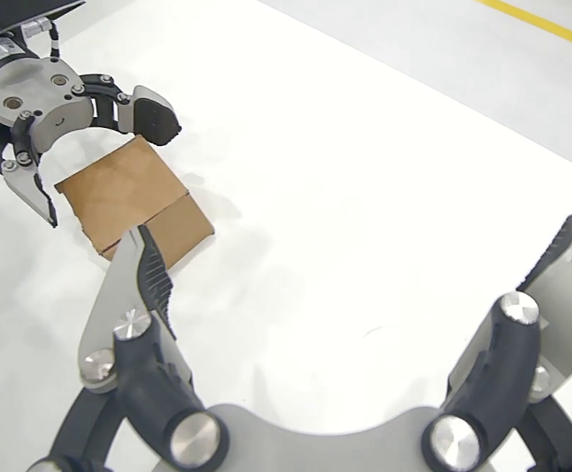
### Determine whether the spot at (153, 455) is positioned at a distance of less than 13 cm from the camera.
no

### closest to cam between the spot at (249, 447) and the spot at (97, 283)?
spot at (249, 447)

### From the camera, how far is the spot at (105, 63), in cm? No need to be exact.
49

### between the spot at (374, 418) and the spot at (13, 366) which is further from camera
spot at (13, 366)

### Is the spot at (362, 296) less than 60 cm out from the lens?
yes

